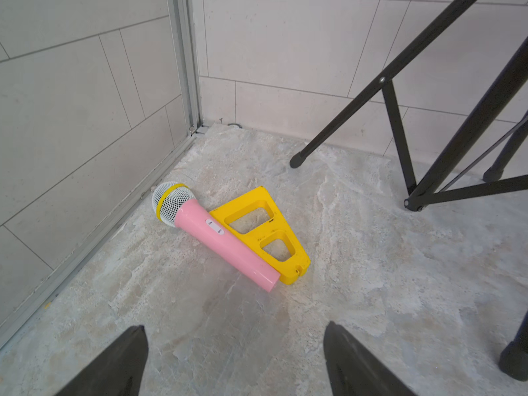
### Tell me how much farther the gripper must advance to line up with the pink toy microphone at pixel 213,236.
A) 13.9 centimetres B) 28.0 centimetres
A) 13.9 centimetres

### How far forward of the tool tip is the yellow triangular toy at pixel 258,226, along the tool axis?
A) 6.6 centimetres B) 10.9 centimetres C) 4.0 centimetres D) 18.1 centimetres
D) 18.1 centimetres

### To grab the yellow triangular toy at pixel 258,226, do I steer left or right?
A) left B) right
B) right

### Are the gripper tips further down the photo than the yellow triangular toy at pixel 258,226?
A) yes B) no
A) yes

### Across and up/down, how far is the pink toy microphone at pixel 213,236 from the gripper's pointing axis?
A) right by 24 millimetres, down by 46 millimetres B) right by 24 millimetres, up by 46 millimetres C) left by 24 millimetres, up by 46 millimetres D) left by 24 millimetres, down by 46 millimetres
D) left by 24 millimetres, down by 46 millimetres

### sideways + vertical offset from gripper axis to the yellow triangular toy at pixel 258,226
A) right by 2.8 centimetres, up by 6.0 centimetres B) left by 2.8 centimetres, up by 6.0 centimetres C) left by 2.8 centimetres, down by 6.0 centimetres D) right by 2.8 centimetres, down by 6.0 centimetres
D) right by 2.8 centimetres, down by 6.0 centimetres

